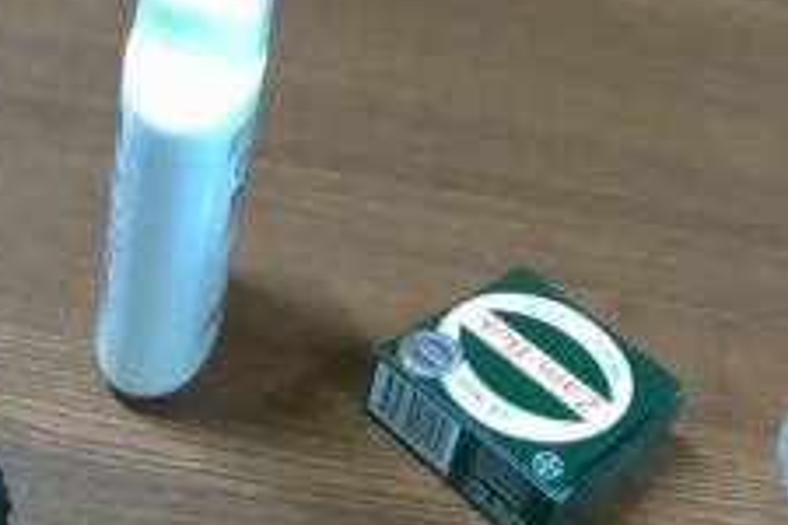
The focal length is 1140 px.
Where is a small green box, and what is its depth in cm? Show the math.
Location: (530, 404)
Endpoints: (433, 319), (622, 485)
Size in the image = sqrt((622 - 433)^2 + (485 - 319)^2) = 252 px
Physical size: about 6.8 cm
Distance = focal length * physical size / size in the image = 1140 * 6.8 / 252 = 30.8 cm
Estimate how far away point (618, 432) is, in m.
0.298
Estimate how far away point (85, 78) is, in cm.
40.5
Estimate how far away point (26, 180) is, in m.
0.353
